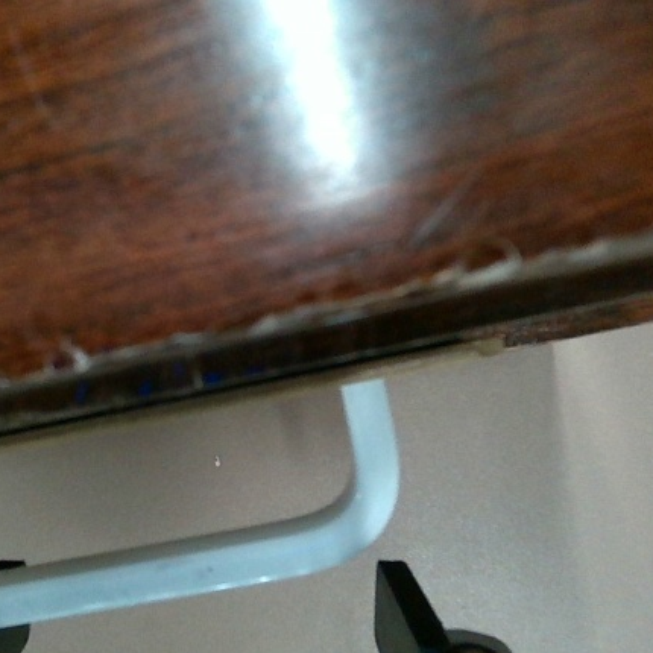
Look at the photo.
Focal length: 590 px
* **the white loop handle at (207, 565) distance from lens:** 4 in
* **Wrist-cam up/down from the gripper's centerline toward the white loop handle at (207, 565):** Up
